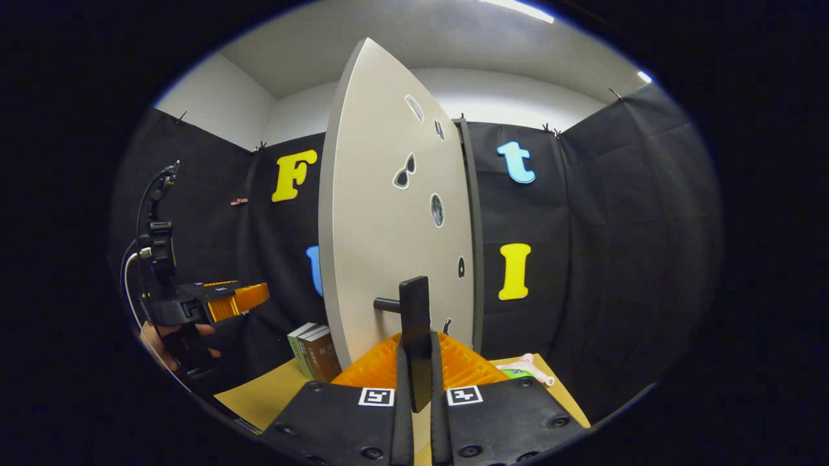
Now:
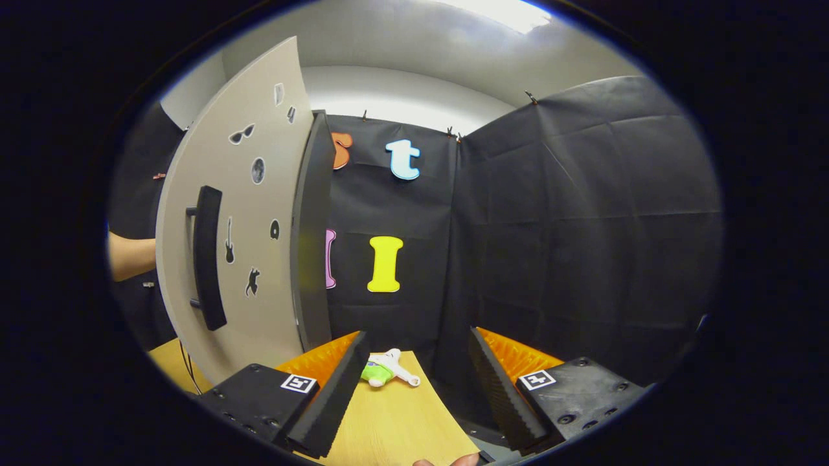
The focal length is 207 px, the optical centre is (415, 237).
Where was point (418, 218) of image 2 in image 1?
[539, 221]
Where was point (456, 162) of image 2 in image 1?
[562, 160]
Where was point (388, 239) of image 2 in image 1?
[517, 246]
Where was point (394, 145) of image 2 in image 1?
[504, 149]
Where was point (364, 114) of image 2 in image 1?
[461, 117]
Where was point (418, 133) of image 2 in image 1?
[519, 133]
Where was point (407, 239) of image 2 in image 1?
[533, 244]
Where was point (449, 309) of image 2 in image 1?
[570, 310]
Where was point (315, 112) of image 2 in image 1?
[456, 122]
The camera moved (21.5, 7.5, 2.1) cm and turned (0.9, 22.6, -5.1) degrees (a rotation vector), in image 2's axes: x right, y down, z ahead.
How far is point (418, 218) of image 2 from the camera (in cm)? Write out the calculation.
Same point in image 1: (539, 221)
Lens distortion: too large to triangulate
Depth by eye ~ 99.7 cm
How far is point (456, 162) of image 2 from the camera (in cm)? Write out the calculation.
Same point in image 1: (562, 160)
Lens distortion: too large to triangulate
Depth by eye ~ 109.0 cm
